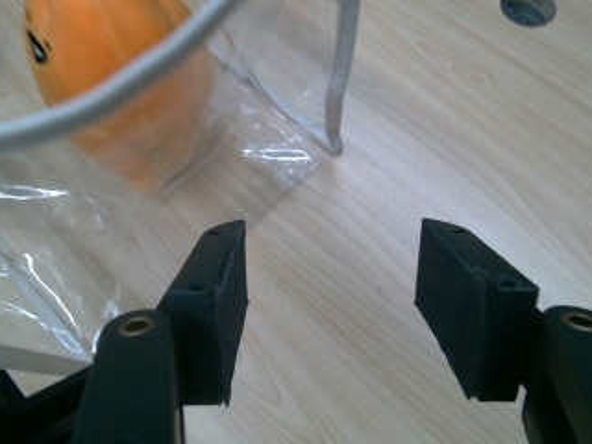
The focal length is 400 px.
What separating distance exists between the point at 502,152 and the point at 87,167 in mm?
335

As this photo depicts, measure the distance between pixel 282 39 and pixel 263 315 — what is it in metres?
0.24

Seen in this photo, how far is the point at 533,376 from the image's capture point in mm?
70

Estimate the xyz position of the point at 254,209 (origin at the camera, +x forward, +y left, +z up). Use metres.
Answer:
(0.311, 0.032, 0.009)

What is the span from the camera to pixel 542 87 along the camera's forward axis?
1.099ft

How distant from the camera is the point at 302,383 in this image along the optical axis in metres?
0.27

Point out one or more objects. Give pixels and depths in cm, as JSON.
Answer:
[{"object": "bag", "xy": [26, 243], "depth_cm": 30.9}, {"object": "toy", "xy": [113, 47], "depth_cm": 21.9}]

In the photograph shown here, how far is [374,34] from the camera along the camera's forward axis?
361 millimetres

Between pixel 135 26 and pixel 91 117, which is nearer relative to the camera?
pixel 91 117

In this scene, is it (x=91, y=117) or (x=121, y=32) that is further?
(x=121, y=32)

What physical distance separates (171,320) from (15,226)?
314 mm

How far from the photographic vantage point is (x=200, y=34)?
0.392 feet

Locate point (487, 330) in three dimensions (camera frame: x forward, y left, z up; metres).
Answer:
(0.071, -0.034, -0.019)

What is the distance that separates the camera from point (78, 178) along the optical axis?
32.6 centimetres

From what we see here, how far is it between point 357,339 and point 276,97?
0.683 feet

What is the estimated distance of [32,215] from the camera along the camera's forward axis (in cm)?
31.7

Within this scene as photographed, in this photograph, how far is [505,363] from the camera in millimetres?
73

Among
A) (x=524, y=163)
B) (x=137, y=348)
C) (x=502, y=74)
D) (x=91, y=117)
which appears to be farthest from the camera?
(x=502, y=74)
